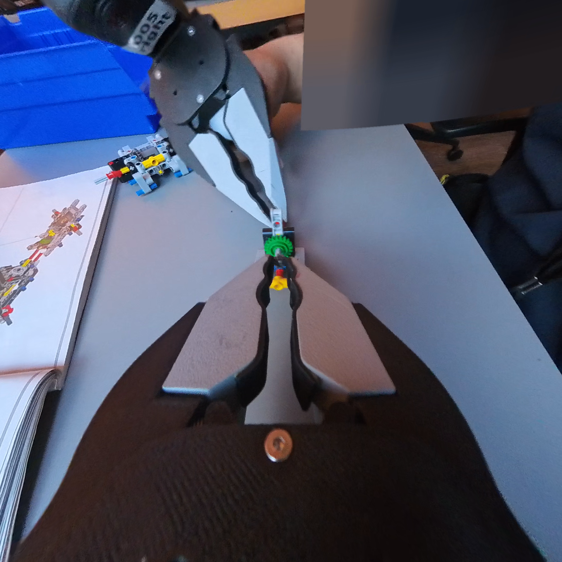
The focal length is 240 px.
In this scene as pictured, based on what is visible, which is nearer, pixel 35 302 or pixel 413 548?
pixel 413 548

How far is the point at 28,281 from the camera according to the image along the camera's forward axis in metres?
0.22

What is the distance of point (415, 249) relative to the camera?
195 millimetres

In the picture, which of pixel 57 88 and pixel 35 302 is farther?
pixel 57 88

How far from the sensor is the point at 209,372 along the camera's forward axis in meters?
0.07

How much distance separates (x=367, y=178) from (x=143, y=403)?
25.9 centimetres

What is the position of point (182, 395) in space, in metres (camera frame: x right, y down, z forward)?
(-0.027, 0.031, 0.064)

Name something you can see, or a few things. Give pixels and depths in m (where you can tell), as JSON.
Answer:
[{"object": "green gear", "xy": [278, 246], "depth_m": 0.174}, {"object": "partly built toy-brick model", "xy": [149, 164], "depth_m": 0.264}, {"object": "open instruction booklet", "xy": [45, 258], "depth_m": 0.234}, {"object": "grey worktop", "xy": [365, 243], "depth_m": 0.204}, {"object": "dark office chair", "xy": [481, 126]}]

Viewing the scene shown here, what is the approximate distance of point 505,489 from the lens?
119 mm

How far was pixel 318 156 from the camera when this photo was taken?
0.27 metres

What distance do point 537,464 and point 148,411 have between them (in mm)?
189

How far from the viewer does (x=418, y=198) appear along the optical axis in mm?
221

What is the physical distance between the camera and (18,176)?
327mm

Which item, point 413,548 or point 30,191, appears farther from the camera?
point 30,191

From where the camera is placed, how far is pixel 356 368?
70 mm

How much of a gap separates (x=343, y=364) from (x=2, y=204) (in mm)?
438

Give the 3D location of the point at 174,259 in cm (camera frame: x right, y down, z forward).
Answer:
(-9.9, -2.0, 22.1)

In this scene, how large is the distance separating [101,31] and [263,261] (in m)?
0.16
